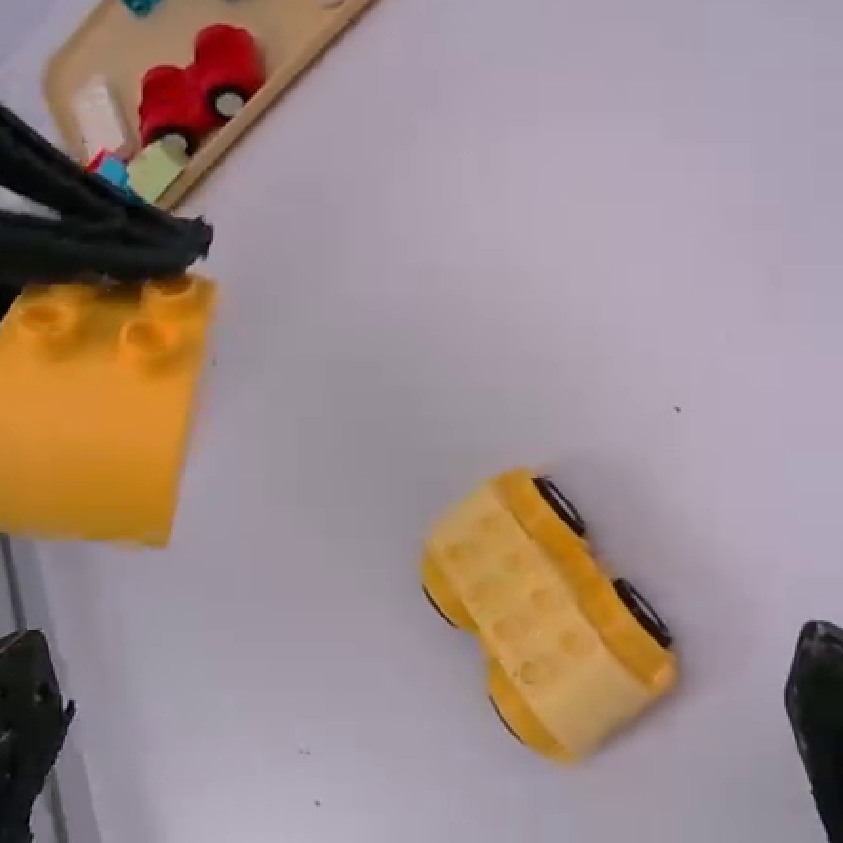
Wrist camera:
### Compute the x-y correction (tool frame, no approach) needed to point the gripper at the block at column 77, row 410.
5.2 cm to the left; 2.2 cm up

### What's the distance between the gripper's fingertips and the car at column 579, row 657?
15.6 cm

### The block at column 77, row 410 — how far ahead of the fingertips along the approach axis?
2.9 cm

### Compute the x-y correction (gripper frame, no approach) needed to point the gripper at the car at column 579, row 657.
4.9 cm to the right; 10.4 cm down

